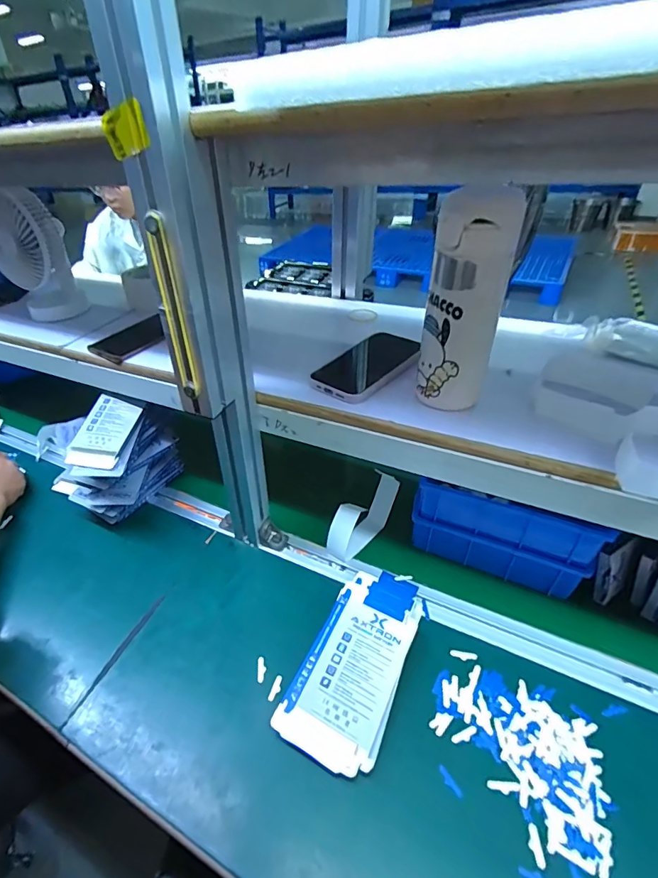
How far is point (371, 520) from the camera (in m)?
0.588
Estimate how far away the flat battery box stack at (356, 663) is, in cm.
48.3
